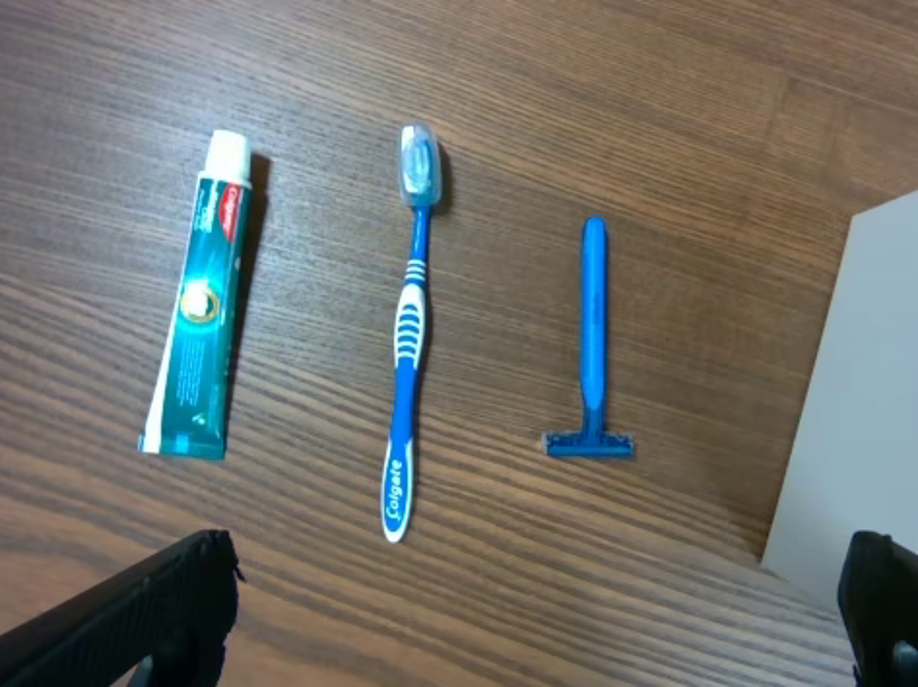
1. Suppose the toothpaste tube moved straight down the image without any sideways drift. Would it end up in the left half of the frame?
A. no B. yes
B
2. To get closer to the toothpaste tube, which way should the gripper slide sideways in the camera's view, left or right?
A. right B. left
B
